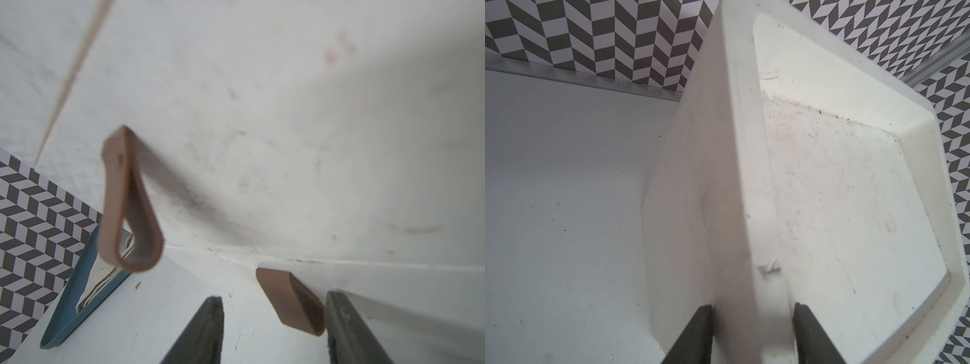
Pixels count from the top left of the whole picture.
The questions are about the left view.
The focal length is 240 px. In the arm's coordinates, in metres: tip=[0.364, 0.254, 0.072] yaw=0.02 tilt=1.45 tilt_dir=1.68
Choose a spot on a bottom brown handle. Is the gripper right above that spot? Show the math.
Bottom brown handle: pixel (292, 302)
Spot straight below the gripper: (259, 302)
Error right in the picture ≈ 0.007 m
Error up in the picture ≈ 0.004 m
Picture right, in the arm's axes = (cos(yaw), sin(yaw)) = (cos(0.02), sin(0.02)) = (1.000, 0.020)
Picture up, in the arm's axes = (-sin(yaw), cos(yaw)) = (-0.020, 1.000)
Move = error right × picture right + error up × picture up = 0.007 × (1.000, 0.020) + 0.004 × (-0.020, 1.000) = (0.007, 0.004) m
Goal = tip + move = (0.364, 0.254) + (0.007, 0.004) = (0.371, 0.258) m
Distance to move = √(0.007² + 0.004²) = 0.008 m
Lined up (within 0.02 m)? 0.008 < 0.02, so yes
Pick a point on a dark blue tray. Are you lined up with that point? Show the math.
Dark blue tray: pixel (69, 309)
Spot straight below the gripper: (259, 302)
Error right in the picture ≈ -0.398 m
Error up in the picture ≈ 0.131 m (measured parallel to the ground, though from here the point appears below the landing spot)
Picture right, in the arm's axes = (cos(yaw), sin(yaw)) = (cos(0.02), sin(0.02)) = (1.000, 0.020)
Picture up, in the arm's axes = (-sin(yaw), cos(yaw)) = (-0.020, 1.000)
Move = error right × picture right + error up × picture up = -0.398 × (1.000, 0.020) + 0.131 × (-0.020, 1.000) = (-0.401, 0.123) m
Goal = tip + move = (0.364, 0.254) + (-0.401, 0.123) = (-0.037, 0.377) m
Distance to move = √((-0.401)² + 0.123²) = 0.419 m
Lined up (within 0.02 m)? 0.419 ≥ 0.02, so no
